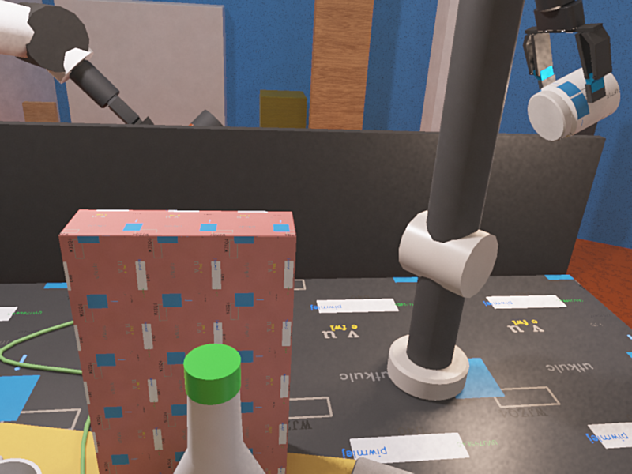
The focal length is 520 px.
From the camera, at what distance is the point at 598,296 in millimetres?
2407

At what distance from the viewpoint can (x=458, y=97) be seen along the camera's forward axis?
555 mm

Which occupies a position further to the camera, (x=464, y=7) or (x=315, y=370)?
(x=315, y=370)

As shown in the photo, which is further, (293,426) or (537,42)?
(537,42)

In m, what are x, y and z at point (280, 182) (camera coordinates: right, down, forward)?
(-0.063, -0.096, 0.912)

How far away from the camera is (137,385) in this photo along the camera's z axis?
19.42 inches

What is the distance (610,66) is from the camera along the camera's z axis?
692 millimetres

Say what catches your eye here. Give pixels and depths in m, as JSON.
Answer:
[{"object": "box", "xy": [174, 309], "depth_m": 0.462}, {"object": "jar", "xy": [570, 107], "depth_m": 0.732}]

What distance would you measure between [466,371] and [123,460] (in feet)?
1.44

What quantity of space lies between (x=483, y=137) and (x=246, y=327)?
0.32 meters

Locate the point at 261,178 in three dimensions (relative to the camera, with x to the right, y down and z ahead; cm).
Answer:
(-9.6, -10.1, 90.5)

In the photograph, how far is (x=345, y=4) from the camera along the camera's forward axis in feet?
7.80

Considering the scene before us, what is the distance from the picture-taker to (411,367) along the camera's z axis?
27.57 inches

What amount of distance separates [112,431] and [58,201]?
0.50m

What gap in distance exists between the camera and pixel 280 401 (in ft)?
1.71

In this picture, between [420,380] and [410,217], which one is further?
[410,217]

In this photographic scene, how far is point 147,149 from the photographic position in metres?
0.86

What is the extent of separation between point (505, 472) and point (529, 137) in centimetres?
58.8
